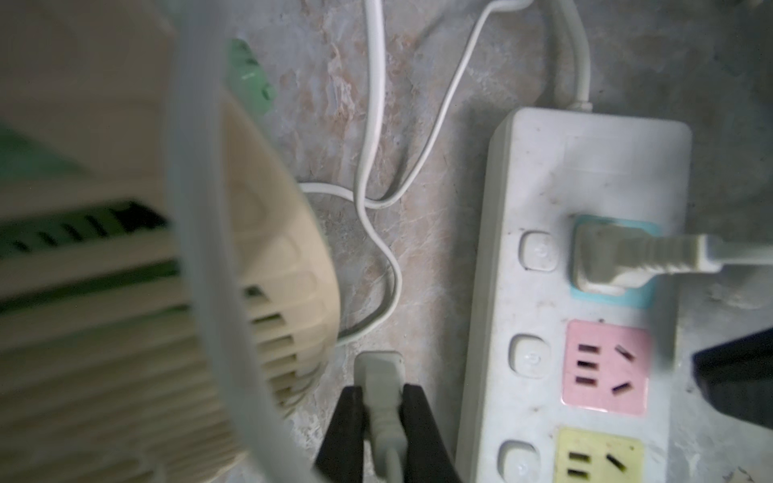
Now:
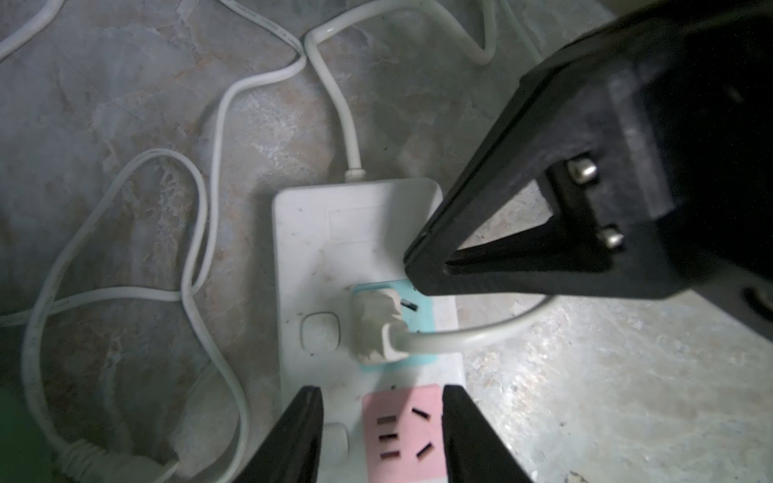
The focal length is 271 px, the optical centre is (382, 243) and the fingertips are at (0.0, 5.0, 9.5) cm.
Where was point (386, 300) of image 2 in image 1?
[631, 232]
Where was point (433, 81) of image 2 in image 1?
[672, 23]
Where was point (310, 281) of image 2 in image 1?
[536, 200]
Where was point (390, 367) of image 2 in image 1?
[603, 301]
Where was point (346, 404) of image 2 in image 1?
[551, 322]
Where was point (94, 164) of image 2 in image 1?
[321, 63]
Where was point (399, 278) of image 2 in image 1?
[628, 218]
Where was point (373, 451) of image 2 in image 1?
[569, 372]
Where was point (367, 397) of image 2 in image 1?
[573, 322]
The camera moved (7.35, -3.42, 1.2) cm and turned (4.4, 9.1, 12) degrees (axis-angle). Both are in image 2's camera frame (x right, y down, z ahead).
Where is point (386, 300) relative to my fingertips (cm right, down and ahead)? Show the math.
Match in image 1: (631, 232)
Lens distortion: small
With the camera's turn undone = (631, 232) rotated by (-4.4, -9.1, -12) degrees = (556, 212)
Parallax in x = 556 − 386 = 170 px
Pixels from centre = 556 − 382 = 174 px
Depth = (focal length × move right − pixels from centre × move ahead) ÷ parallax = (271 × 7.35 − 174 × 1.2) ÷ 170 = (1991.85 − 208.8) ÷ 170 = 1783.05 ÷ 170 = 10.5 cm
Right of the camera = (x − centre x) × depth ÷ focal length = (386 − 382) × 10.5 ÷ 271 = 0.2 cm
Down from the camera = (y − centre y) × depth ÷ focal length = (300 − 243) × 10.5 ÷ 271 = 2.2 cm
From the fingertips = (right, down, depth) − fingertips = (0.2, 2.2, 10.5) − (0.0, 5.0, 9.5) = (0.2, -2.8, 1.0) cm
Between the fingers? no
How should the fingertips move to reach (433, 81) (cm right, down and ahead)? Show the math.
Match in image 1: (672, 23)
Lens distortion: small
With the camera's turn undone = (672, 23) rotated by (-4.4, -9.1, -12) degrees = (542, 38)
Parallax in x = 542 − 433 = 109 px
Pixels from centre = 542 − 382 = 160 px
Depth = (focal length × move right − pixels from centre × move ahead) ÷ parallax = (271 × 7.35 − 160 × 1.2) ÷ 109 = (1991.85 − 192) ÷ 109 = 1799.85 ÷ 109 = 16.5 cm
Right of the camera ≈ 3.1 cm
Down from the camera ≈ -9.3 cm
From the fingertips = (right, down, depth) − fingertips = (3.1, -9.3, 16.5) − (0.0, 5.0, 9.5) = (3.1, -14.3, 7.0) cm
Between the fingers? no
